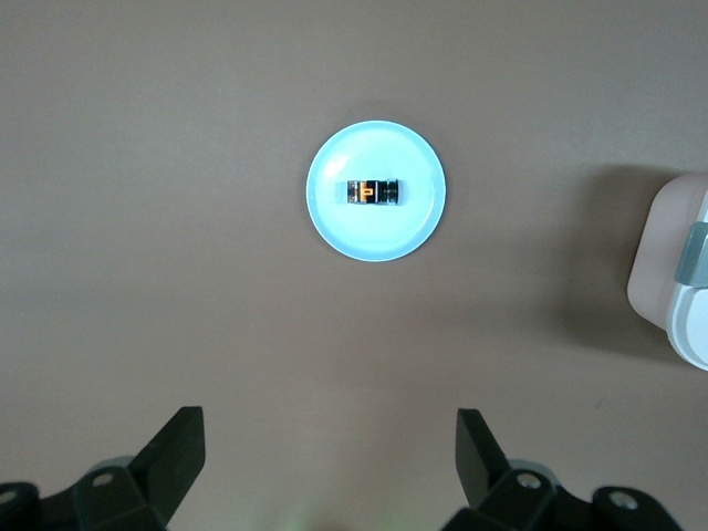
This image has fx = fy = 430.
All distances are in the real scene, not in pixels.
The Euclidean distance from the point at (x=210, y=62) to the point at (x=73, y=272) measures 0.368 metres.
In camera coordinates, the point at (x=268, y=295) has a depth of 0.624 metres.
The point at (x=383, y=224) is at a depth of 0.589 metres.
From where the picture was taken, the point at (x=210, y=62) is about 0.570 metres away.
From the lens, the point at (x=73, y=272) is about 0.635 metres away.
